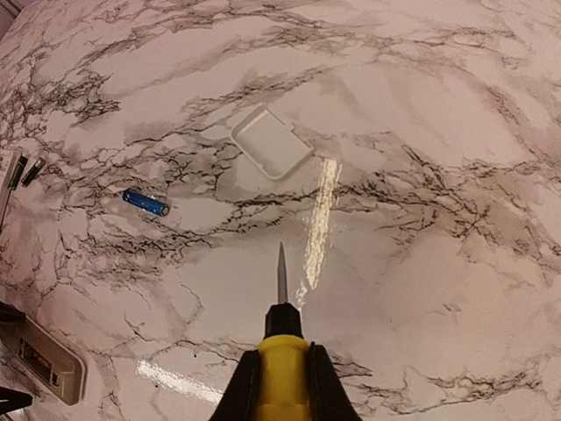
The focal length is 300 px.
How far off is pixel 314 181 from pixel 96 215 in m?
0.187

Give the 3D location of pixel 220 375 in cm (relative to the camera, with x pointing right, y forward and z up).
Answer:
(-3.7, 18.5, -11.6)

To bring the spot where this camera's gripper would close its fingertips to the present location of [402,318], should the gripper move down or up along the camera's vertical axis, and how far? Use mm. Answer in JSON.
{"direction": "down", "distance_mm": 20}

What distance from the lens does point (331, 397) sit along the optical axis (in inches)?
2.54

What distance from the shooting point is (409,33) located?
0.726ft

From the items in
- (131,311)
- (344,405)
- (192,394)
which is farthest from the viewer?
(131,311)

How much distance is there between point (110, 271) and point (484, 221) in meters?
0.288

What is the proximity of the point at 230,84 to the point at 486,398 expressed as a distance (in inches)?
12.38

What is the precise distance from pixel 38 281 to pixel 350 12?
0.402 metres

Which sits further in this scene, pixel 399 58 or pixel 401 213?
pixel 399 58

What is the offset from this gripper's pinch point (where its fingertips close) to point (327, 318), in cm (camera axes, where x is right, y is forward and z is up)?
(3.2, 8.9, -1.9)

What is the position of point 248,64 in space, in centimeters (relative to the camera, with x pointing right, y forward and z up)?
(-2.2, 24.1, 12.4)

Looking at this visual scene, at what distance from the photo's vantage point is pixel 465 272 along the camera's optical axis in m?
0.172

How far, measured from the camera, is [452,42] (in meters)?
0.212

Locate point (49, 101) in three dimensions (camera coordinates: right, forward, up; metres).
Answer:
(-0.285, 0.295, 0.136)

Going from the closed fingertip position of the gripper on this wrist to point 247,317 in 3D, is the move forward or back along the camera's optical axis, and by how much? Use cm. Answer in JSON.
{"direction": "forward", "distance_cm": 9.8}

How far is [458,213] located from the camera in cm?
18.1

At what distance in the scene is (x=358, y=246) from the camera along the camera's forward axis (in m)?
0.190

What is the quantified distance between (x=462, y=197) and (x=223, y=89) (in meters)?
0.204

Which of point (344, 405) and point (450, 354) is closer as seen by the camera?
point (344, 405)

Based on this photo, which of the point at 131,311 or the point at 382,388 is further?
the point at 131,311

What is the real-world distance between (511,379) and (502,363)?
17mm

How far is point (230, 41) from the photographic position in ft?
0.828

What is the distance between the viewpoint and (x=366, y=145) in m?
0.205

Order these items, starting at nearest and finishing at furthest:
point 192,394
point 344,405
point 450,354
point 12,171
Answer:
point 344,405 → point 450,354 → point 192,394 → point 12,171

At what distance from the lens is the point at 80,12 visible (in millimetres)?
342

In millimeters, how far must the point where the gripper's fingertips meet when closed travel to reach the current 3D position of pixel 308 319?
95
